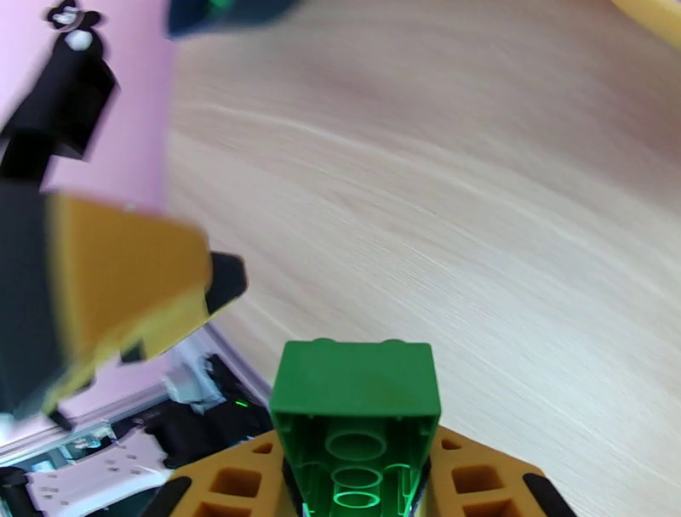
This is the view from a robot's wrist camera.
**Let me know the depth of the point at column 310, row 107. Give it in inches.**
9.4 inches

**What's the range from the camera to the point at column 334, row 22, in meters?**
0.204 meters

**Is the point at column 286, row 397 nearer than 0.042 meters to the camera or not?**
no

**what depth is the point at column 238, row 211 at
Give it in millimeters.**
334 millimeters

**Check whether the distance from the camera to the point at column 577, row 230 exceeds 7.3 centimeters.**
yes

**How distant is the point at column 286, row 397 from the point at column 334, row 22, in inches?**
9.5 inches

